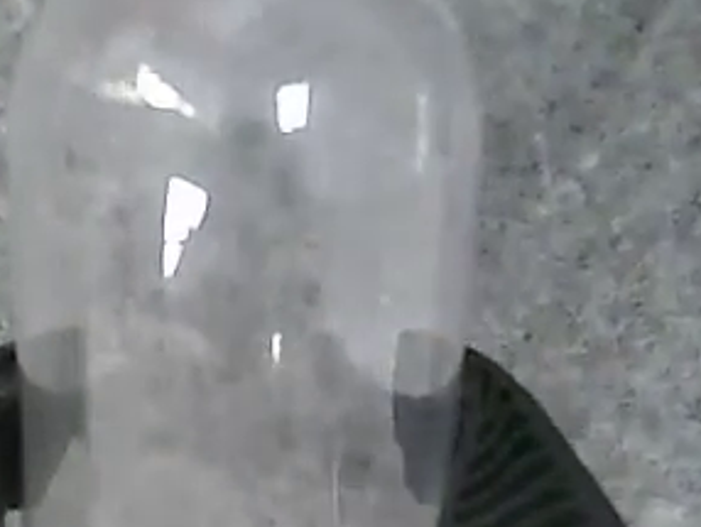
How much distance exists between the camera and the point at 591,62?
15.9cm

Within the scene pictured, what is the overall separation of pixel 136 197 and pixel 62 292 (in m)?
0.01

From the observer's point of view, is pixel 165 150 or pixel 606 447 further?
pixel 606 447

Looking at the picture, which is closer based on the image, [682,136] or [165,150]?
[165,150]

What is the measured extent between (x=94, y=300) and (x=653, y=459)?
103 millimetres

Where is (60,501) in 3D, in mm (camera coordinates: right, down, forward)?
(-33, 27, 127)

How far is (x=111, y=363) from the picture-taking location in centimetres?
12.5

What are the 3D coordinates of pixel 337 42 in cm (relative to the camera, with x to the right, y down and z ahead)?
(-0.1, -2.5, 12.3)

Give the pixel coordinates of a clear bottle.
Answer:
[251,167]

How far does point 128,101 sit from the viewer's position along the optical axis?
0.12 m

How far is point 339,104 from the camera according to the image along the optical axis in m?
0.12

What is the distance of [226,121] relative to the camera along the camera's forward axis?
120mm

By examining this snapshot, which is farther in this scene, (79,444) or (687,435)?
(687,435)

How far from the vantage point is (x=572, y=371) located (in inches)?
6.95

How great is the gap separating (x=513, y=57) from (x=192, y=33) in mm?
56

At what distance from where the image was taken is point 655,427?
0.599 ft

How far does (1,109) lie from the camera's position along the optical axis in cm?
14.8
